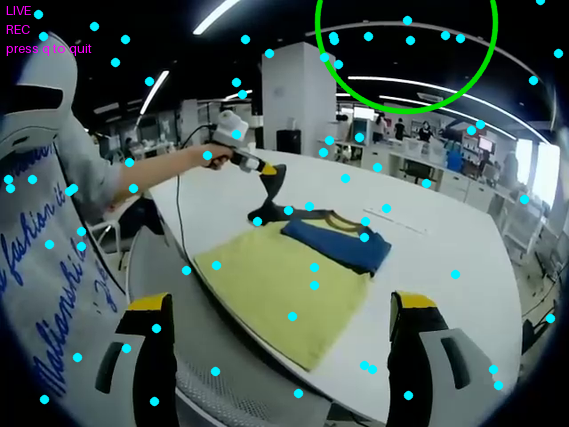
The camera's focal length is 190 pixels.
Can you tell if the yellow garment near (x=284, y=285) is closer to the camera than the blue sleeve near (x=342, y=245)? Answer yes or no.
yes

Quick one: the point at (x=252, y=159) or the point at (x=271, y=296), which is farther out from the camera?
the point at (x=252, y=159)

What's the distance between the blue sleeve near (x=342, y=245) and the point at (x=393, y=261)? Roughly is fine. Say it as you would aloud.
six inches

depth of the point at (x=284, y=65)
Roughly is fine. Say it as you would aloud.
one hundred inches

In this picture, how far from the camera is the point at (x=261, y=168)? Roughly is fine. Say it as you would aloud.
eighteen inches

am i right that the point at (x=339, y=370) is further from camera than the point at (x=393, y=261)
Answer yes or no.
no

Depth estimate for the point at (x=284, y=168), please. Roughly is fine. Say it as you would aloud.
nineteen inches

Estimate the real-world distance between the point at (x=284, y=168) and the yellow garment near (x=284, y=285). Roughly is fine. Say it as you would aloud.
twelve inches

